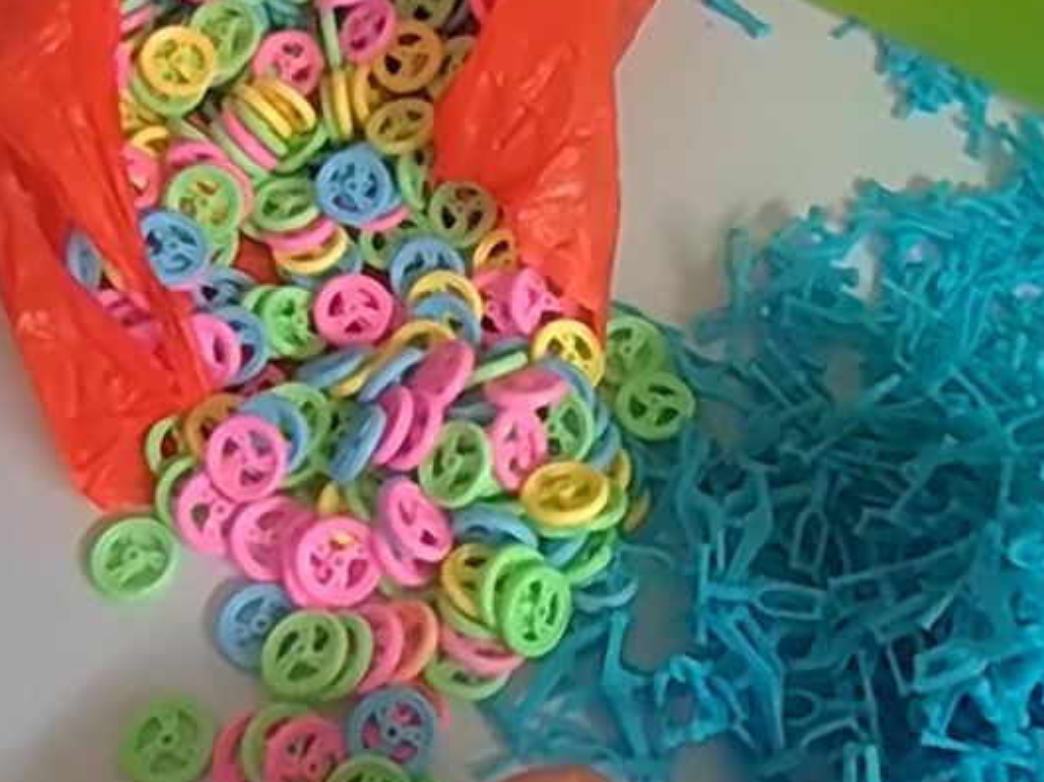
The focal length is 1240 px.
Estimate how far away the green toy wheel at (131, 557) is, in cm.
43.2
